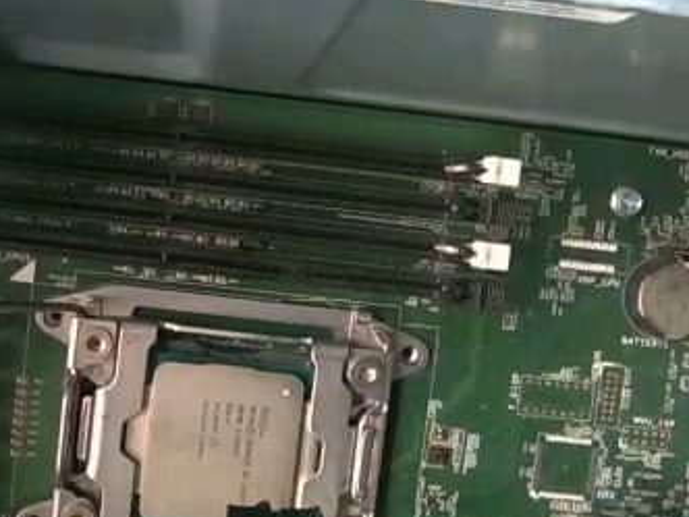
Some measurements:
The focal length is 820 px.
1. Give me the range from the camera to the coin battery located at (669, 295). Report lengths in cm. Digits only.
22.9
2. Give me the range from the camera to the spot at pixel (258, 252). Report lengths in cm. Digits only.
21.5
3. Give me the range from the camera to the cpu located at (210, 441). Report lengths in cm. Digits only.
21.1
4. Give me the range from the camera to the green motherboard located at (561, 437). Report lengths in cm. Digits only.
23.4
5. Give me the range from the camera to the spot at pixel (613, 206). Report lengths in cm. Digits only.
23.0
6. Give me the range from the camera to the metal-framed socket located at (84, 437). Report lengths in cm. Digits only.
20.9
